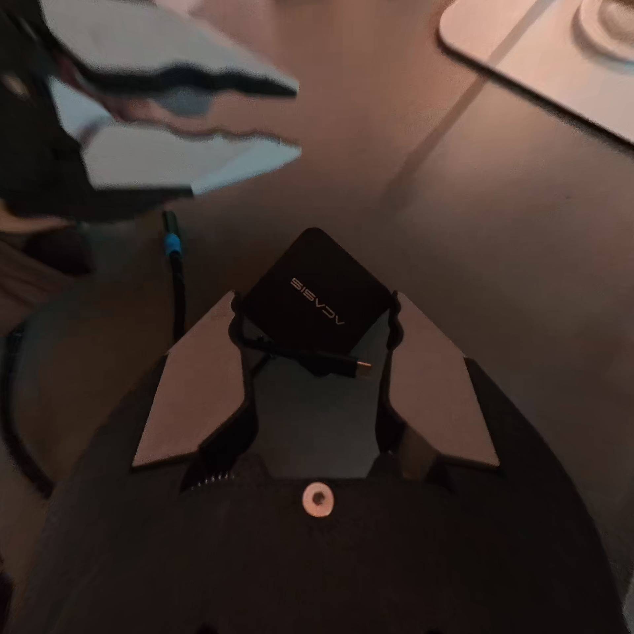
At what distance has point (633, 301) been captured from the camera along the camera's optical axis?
0.466 ft

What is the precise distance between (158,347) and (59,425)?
8.5cm

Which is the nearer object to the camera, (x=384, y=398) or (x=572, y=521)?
(x=572, y=521)

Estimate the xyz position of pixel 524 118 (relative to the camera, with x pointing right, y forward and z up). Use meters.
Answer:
(0.137, 0.176, 0.131)

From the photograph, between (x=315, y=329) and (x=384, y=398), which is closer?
(x=384, y=398)

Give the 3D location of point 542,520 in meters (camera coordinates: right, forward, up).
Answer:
(0.043, 0.051, -0.039)

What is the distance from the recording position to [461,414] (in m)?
0.07

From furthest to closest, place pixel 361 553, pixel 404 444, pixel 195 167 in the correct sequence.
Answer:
1. pixel 195 167
2. pixel 404 444
3. pixel 361 553

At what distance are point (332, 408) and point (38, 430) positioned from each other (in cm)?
20.3

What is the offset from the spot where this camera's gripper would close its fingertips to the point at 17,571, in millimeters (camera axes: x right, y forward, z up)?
(-183, 10, -169)

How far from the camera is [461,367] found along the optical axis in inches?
3.38

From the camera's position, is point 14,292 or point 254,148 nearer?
point 254,148

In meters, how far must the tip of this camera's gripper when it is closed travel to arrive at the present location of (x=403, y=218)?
0.08

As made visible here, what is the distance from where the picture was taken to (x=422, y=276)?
16.4 cm

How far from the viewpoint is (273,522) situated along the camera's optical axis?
4.7 centimetres

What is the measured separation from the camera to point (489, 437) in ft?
0.21

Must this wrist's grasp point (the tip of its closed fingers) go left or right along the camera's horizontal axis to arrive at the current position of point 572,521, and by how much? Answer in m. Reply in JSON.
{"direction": "right", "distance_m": 0.049}

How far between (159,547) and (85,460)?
31 mm

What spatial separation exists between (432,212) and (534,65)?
0.411 ft

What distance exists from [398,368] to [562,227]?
0.509 feet

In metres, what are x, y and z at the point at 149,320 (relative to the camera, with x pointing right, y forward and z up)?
(-0.118, 0.188, -0.002)

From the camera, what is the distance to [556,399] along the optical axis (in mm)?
138

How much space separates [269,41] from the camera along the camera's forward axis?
0.23 meters

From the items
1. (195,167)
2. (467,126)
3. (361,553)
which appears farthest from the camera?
(467,126)

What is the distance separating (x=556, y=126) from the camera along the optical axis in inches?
6.74

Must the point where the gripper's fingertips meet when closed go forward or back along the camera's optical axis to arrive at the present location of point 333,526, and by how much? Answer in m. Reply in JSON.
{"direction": "back", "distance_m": 0.107}
